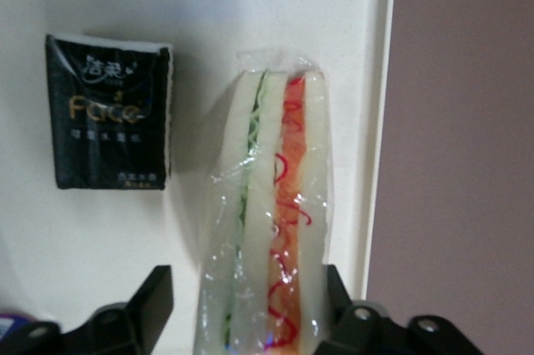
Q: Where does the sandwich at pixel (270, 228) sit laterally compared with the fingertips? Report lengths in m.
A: Right by 0.010 metres.
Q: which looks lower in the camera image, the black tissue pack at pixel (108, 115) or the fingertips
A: The fingertips.
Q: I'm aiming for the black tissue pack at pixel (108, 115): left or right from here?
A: Left.
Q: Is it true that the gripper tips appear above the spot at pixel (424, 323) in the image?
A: Yes.
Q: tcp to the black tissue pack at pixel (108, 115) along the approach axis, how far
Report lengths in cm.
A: 1.3 centimetres.
